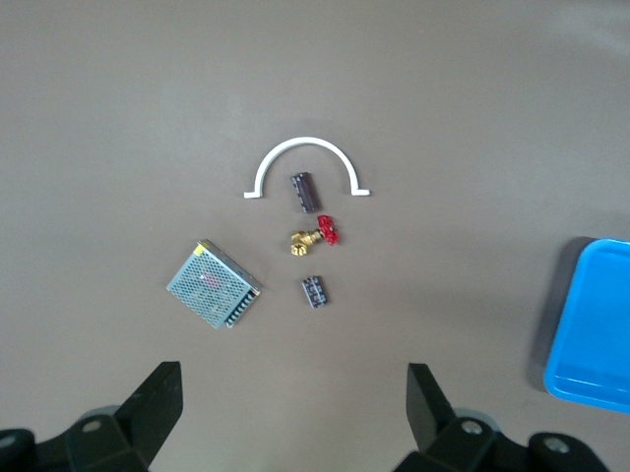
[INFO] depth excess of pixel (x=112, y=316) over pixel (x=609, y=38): 5.4 inches.
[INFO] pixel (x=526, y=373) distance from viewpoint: 25.0 inches.
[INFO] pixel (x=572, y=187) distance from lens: 23.1 inches.
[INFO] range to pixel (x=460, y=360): 25.3 inches.
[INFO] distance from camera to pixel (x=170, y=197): 25.6 inches.
